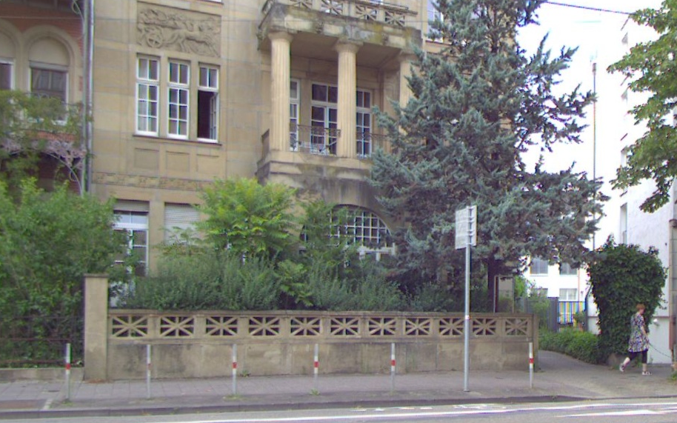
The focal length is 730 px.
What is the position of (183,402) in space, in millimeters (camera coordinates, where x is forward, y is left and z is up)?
(11818, 2506, -2984)

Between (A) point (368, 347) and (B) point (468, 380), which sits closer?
(B) point (468, 380)

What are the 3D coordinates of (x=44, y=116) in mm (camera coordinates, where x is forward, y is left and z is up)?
(18488, 6987, 2111)

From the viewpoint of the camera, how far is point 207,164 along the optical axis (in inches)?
866

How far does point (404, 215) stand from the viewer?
62.1ft

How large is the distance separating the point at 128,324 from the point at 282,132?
25.4 ft

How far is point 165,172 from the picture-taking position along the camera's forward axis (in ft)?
70.7

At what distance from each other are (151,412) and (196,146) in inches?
475

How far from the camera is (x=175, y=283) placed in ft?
50.6

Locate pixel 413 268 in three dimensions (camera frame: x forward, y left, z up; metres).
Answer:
(20.48, -2.14, -1.54)

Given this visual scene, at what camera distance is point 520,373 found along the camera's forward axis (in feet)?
51.4

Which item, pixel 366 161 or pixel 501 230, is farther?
pixel 366 161

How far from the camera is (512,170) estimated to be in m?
18.2

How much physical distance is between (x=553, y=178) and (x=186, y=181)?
34.0 feet

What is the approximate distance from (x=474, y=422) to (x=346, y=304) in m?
8.06

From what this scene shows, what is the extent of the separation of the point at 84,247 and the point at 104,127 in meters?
5.26

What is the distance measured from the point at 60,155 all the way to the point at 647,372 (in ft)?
49.4

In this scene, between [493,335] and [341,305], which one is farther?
[493,335]

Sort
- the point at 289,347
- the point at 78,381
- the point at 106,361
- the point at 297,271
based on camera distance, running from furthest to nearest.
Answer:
the point at 297,271, the point at 289,347, the point at 106,361, the point at 78,381

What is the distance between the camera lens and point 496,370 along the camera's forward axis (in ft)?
53.4

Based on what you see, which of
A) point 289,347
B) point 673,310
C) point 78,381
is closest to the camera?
point 78,381

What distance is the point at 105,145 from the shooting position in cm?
2108

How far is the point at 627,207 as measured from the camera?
34.1m
